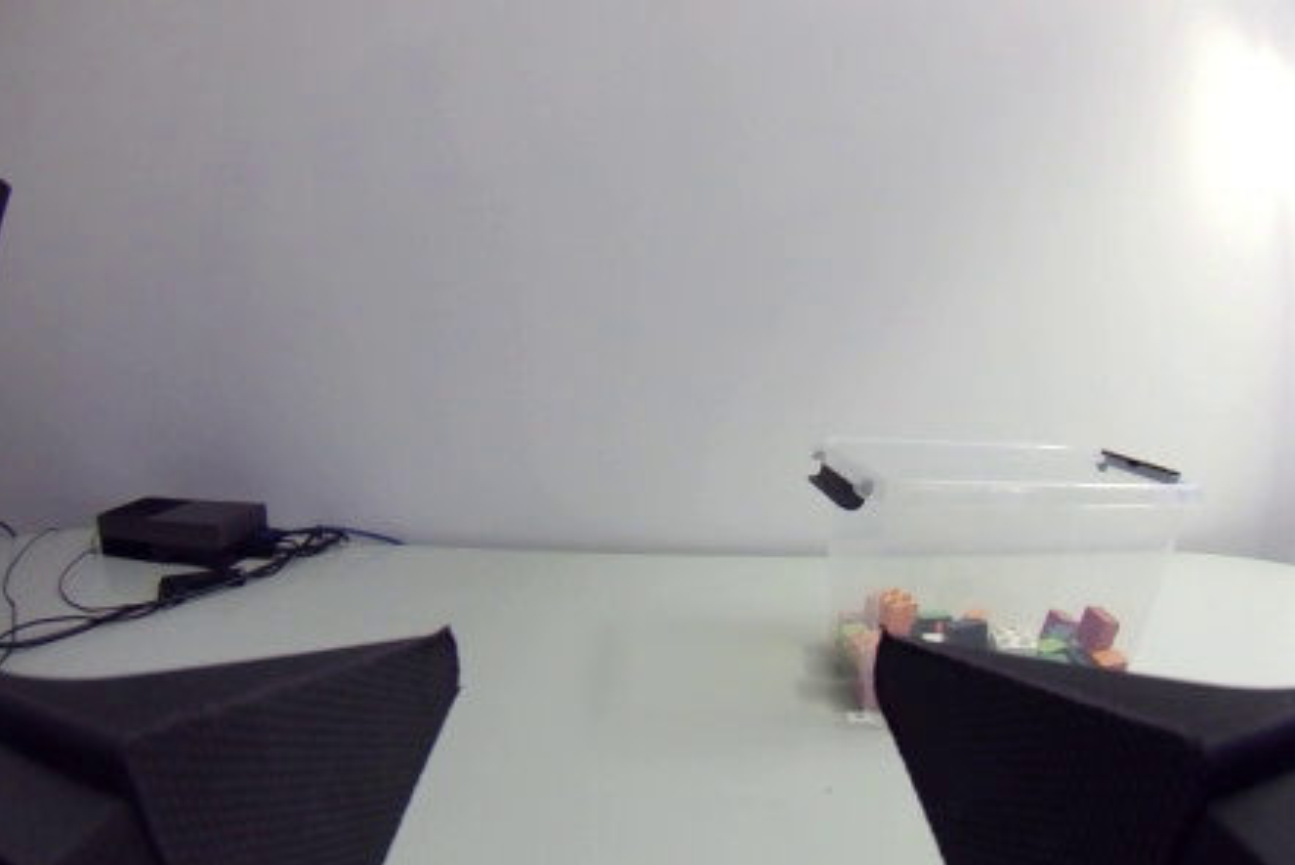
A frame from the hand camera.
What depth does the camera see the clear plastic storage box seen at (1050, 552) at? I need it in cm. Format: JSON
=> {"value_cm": 38.6}
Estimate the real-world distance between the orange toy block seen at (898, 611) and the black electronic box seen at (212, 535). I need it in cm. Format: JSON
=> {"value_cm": 73.2}
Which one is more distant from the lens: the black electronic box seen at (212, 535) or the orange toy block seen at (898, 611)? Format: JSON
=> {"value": "black electronic box"}
